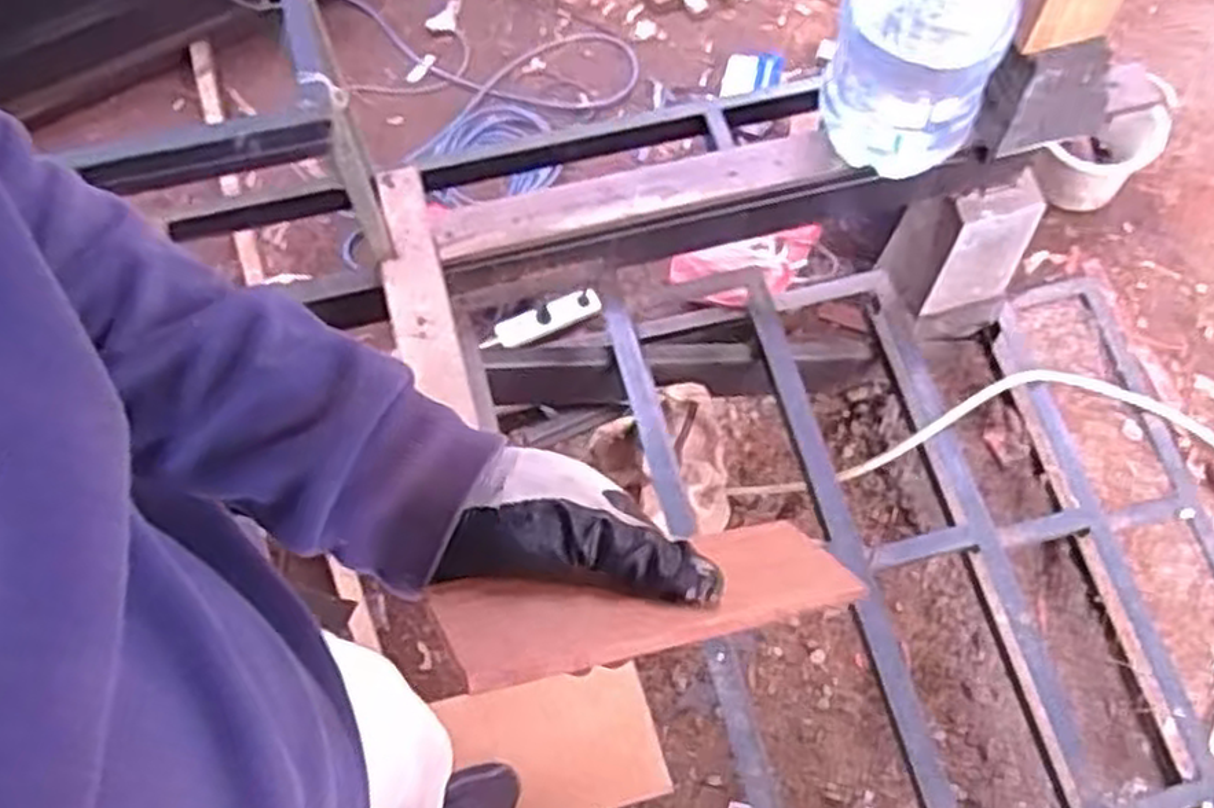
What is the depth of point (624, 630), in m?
0.402
